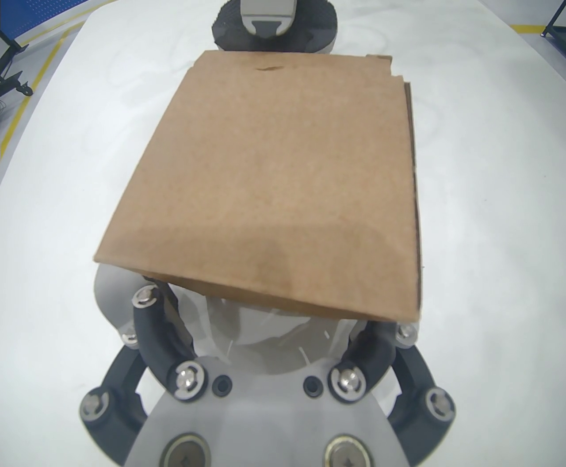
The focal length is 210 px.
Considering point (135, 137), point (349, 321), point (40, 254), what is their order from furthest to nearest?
point (135, 137), point (40, 254), point (349, 321)

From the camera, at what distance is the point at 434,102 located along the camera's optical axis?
6.75 inches

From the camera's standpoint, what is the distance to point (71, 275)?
14.3 centimetres

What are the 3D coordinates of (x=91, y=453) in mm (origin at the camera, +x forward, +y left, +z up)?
(101, 99, -119)

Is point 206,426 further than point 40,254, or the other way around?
point 40,254

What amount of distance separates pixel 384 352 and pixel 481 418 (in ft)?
0.293

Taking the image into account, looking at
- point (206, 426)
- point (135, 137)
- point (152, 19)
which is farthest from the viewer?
point (152, 19)

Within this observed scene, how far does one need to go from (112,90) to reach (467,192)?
345mm

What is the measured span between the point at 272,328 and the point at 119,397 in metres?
0.073

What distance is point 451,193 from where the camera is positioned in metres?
0.139

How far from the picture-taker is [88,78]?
0.772 ft

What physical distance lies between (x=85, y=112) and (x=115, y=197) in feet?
0.437

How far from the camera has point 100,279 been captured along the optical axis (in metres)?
0.078

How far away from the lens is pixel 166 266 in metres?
0.061

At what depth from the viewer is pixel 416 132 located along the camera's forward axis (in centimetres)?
16.1

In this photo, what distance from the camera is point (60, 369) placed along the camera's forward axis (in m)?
0.119

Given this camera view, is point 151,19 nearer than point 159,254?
No

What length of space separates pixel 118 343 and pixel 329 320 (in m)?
0.126

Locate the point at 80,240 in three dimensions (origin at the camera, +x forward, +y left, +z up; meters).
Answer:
(0.152, 0.143, -0.003)

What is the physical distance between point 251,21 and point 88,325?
0.218 metres

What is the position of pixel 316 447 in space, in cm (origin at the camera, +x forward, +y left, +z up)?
(4.6, -1.1, -4.8)

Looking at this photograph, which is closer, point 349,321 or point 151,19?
point 349,321

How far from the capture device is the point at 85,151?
188 millimetres
